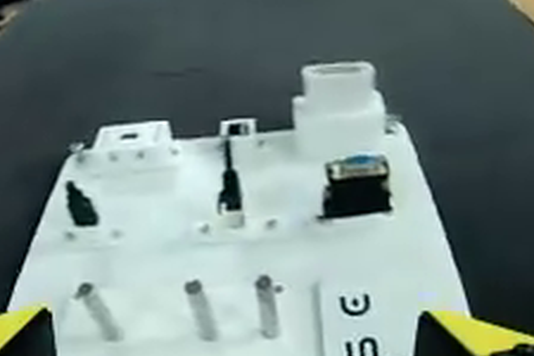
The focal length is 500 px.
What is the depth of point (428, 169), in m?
0.32
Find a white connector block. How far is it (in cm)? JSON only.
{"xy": [338, 110], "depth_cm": 32.3}
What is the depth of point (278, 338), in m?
0.23
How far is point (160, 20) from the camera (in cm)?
59.8
